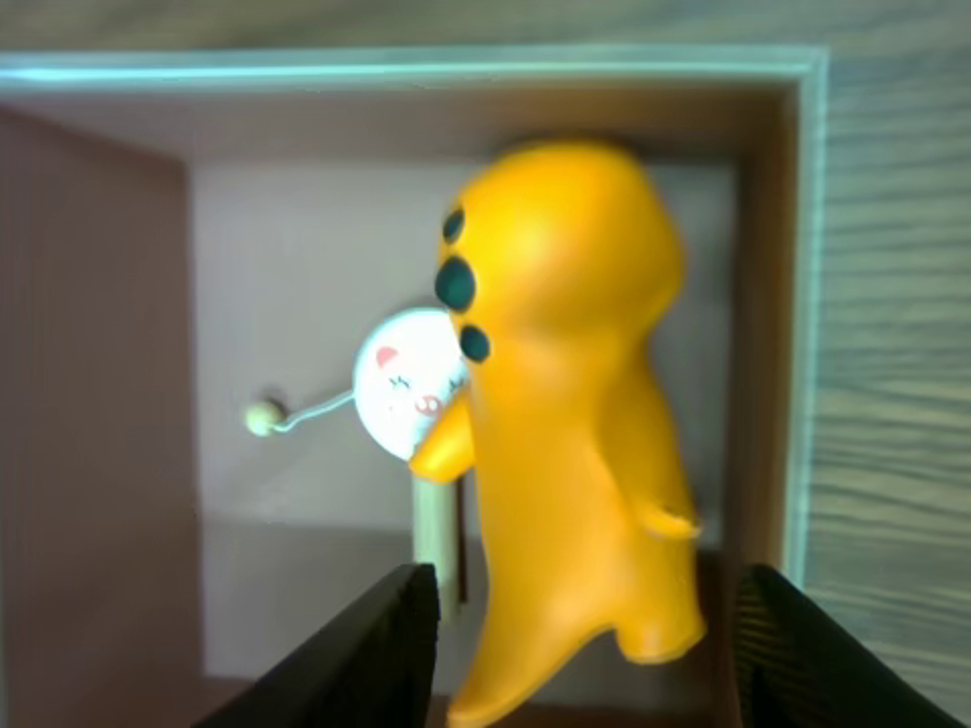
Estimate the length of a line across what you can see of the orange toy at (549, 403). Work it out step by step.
True span: about 13.3 cm
Edges: (537, 146), (563, 663)
Span in pixels = sqrt((563 - 537)^2 + (663 - 146)^2) = 518 px
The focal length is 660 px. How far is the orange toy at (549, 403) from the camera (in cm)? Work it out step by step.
Distance = focal length * true span / span in pixels = 660 * 13.3 / 518 = 16.9 cm
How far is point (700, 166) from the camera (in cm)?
21.2
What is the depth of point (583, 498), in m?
0.16
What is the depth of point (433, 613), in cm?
9.9
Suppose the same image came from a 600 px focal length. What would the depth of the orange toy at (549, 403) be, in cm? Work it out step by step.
Distance = focal length * true span / span in pixels = 600 * 13.3 / 518 = 15.4 cm
